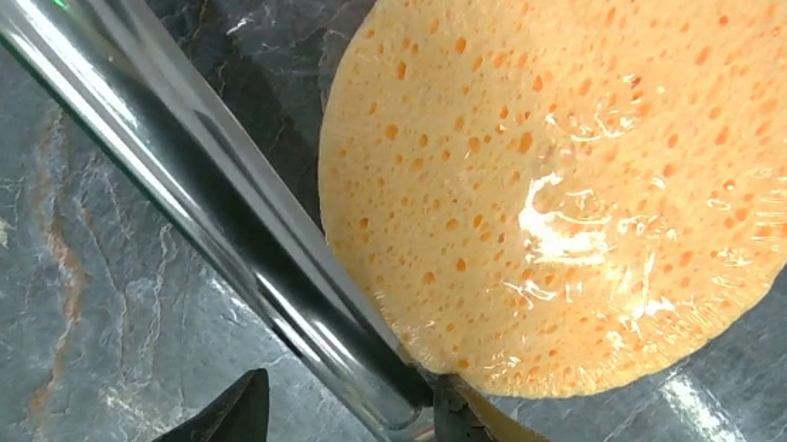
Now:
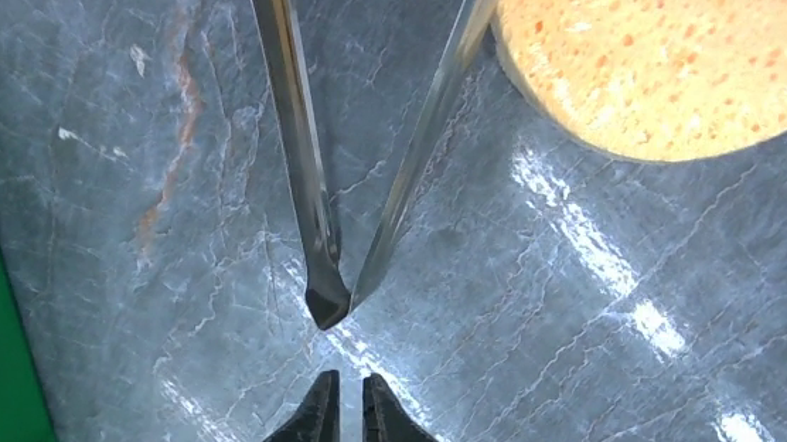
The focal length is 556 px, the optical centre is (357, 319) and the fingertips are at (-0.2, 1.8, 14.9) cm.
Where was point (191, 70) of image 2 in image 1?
[67, 239]
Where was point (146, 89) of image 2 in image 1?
[13, 262]
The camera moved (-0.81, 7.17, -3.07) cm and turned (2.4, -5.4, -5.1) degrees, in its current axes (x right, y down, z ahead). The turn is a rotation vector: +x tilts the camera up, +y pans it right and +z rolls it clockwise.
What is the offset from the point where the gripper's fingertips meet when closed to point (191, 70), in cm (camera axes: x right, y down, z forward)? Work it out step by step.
In image 1: (67, 239)
Lens distortion: small
Corrected for the turn = (67, 239) rotated by (-2.4, 5.4, 5.1) degrees = (139, 244)
Disparity in y = 244 − 70 = 174 px
Pixels from centre = 244 − 319 = -75 px
Depth = (focal length × move down − pixels from centre × move ahead) ÷ disparity = (556 × 7.17 − (-75) × (-3.07)) ÷ 174 = (3986.52 − 230.25) ÷ 174 = 3756.27 ÷ 174 = 21.6 cm
Right of the camera = (x − centre x) × depth ÷ focal length = (191 − 357) × 21.6 ÷ 556 = -6.4 cm
Down from the camera = (y − centre y) × depth ÷ focal length = (70 − 319) × 21.6 ÷ 556 = -9.7 cm
Offset = (right, down, depth) − fingertips = (-6.4, -9.7, 21.6) − (-0.2, 1.8, 14.9) = (-6.2, -11.5, 6.7) cm
If I closed now, would that point be between the fingertips? no
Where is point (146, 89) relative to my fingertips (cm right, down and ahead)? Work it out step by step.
In image 1: (13, 262)
Lens distortion: small
Corrected for the turn = (13, 262) rotated by (-2.4, 5.4, 5.1) degrees = (88, 261)
Disparity in y = 261 − 89 = 172 px
Pixels from centre = 261 − 319 = -58 px
Depth = (focal length × move down − pixels from centre × move ahead) ÷ disparity = (556 × 7.17 − (-58) × (-3.07)) ÷ 172 = (3986.52 − 178.06) ÷ 172 = 3808.46 ÷ 172 = 22.1 cm
Right of the camera = (x − centre x) × depth ÷ focal length = (146 − 357) × 22.1 ÷ 556 = -8.4 cm
Down from the camera = (y − centre y) × depth ÷ focal length = (89 − 319) × 22.1 ÷ 556 = -9.1 cm
Offset = (right, down, depth) − fingertips = (-8.4, -9.1, 22.1) − (-0.2, 1.8, 14.9) = (-8.2, -10.9, 7.2) cm
If I closed now, would that point be between the fingertips? no
